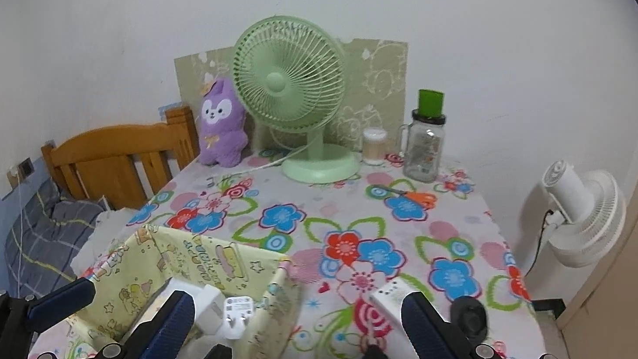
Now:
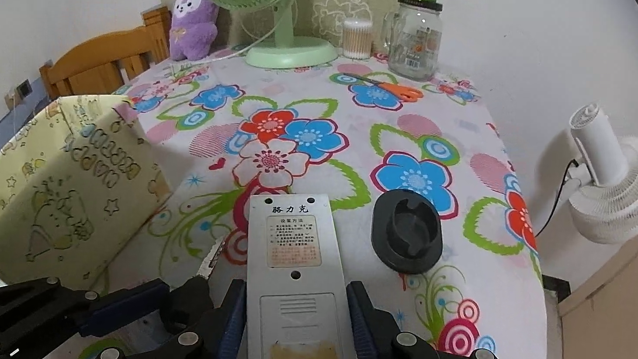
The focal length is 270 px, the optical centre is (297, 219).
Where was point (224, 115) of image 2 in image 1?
[302, 239]
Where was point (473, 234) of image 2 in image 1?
[493, 303]
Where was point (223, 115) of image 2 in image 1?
[301, 240]
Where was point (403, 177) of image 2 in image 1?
[446, 277]
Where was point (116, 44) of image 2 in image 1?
[133, 138]
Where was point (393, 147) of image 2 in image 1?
[434, 254]
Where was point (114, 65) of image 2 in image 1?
[129, 158]
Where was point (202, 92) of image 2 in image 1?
[265, 211]
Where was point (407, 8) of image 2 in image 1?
[420, 124]
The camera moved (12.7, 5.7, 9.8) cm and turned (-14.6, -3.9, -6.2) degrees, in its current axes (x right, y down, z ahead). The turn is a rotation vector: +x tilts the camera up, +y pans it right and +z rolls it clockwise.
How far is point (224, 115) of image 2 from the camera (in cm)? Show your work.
Match in image 1: (302, 239)
Lens distortion: too large to triangulate
Estimated depth ≈ 30.5 cm
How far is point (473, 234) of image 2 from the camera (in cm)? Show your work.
Match in image 1: (493, 303)
Lens distortion: too large to triangulate
Estimated depth ≈ 18.2 cm
